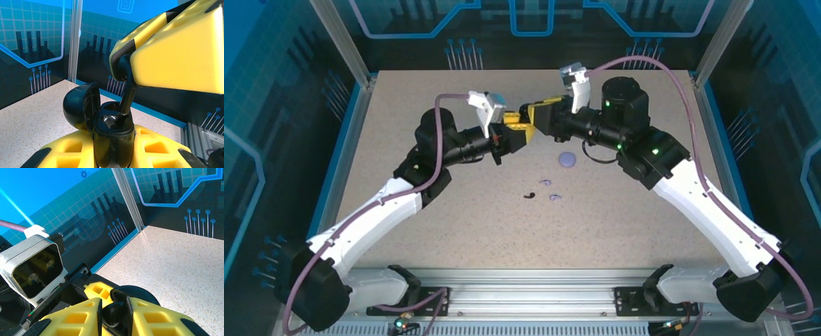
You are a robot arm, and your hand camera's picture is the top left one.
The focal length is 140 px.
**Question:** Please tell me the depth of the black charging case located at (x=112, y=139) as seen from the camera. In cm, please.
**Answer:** I'd estimate 6.0 cm.

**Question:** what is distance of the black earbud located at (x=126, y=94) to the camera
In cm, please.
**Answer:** 7.2 cm or so.

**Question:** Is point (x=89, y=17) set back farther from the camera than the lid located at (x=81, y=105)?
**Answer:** yes

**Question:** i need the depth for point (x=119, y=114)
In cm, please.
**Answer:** 7.7 cm, roughly.

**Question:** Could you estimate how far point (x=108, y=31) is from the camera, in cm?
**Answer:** It's about 71.3 cm away.

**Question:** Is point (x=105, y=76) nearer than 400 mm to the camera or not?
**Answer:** no

